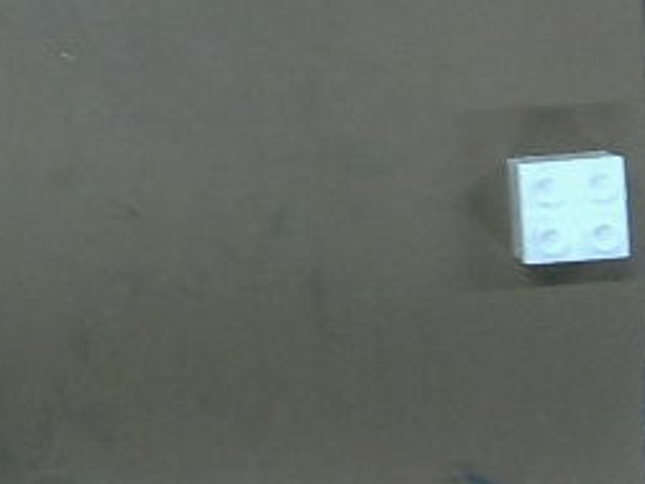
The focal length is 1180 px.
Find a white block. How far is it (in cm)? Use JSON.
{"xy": [572, 218], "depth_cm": 36.7}
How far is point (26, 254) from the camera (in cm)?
39.5
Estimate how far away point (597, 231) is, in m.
0.365
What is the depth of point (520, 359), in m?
0.391
